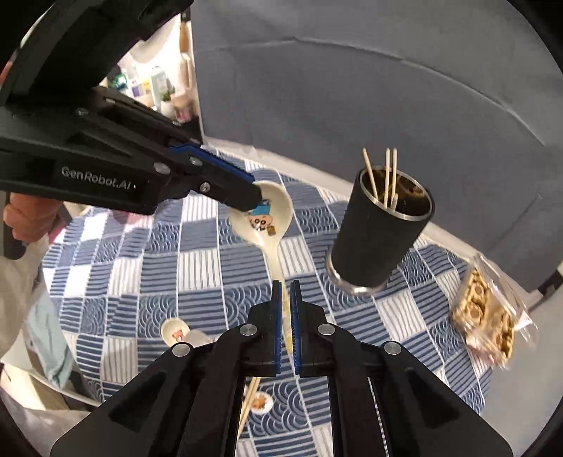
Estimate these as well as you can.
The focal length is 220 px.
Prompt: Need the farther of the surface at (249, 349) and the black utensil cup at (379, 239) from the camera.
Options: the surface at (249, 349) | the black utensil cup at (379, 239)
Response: the black utensil cup at (379, 239)

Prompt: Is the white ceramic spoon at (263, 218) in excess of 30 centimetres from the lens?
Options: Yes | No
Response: No

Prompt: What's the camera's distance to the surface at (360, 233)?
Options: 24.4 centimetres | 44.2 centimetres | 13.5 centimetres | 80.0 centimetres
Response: 24.4 centimetres

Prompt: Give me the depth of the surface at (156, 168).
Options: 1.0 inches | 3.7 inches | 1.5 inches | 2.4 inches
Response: 2.4 inches

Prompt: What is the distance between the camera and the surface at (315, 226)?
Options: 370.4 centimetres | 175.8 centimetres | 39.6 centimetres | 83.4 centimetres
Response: 39.6 centimetres

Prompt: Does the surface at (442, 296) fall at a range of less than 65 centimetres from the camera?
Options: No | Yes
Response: Yes

